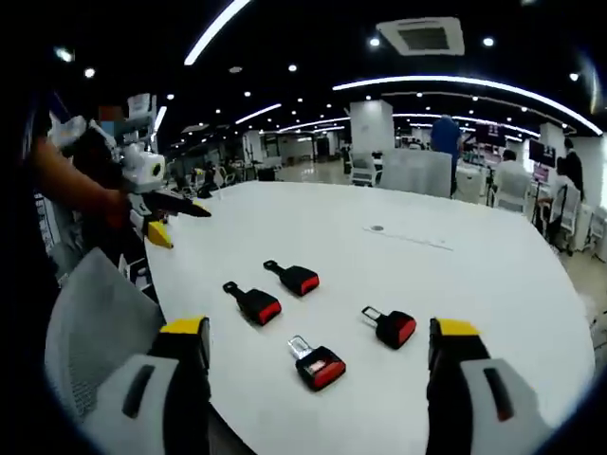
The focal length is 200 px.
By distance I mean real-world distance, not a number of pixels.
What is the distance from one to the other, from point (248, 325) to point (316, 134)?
19.198 ft

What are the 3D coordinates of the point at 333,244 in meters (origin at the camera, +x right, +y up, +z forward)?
(0.053, -0.026, 0.463)

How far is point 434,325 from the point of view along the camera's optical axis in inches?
2.46

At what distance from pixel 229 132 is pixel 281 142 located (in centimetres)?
158.2

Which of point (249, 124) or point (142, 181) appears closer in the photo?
point (142, 181)

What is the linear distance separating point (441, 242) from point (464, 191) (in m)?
2.533

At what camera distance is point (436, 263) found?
14.45 inches

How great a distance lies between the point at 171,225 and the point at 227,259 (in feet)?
1.281

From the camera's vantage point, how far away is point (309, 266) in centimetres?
38.9

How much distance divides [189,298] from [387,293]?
0.352 meters

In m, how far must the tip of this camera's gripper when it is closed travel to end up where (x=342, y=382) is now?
0.129

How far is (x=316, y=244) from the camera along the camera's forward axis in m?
0.466

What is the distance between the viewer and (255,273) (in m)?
0.374

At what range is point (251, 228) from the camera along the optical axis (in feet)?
1.810

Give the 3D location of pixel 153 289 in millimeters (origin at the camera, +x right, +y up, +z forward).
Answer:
(-332, -120, 314)

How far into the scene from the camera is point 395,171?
1.146 metres

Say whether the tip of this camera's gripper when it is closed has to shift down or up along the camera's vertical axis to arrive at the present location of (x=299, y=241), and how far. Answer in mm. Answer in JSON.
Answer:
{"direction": "up", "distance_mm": 41}

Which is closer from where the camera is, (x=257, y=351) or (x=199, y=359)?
(x=199, y=359)

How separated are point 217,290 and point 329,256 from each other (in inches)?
9.24

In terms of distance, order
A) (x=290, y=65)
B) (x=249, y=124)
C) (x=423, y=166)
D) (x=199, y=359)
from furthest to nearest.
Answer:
(x=249, y=124) → (x=290, y=65) → (x=423, y=166) → (x=199, y=359)

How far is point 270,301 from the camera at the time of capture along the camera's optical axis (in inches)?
10.79

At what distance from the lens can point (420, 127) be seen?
4945 millimetres

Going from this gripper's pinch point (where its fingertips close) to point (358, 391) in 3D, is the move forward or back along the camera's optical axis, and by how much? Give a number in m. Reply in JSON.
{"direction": "forward", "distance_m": 0.042}

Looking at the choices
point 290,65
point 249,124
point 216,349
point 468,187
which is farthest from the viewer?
point 249,124

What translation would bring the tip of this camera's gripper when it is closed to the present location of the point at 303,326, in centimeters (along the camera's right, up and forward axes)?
(-1.4, -7.1, 13.6)

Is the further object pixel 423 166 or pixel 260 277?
pixel 423 166

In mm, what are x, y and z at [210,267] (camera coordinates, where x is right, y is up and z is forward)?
(-216, -76, 389)
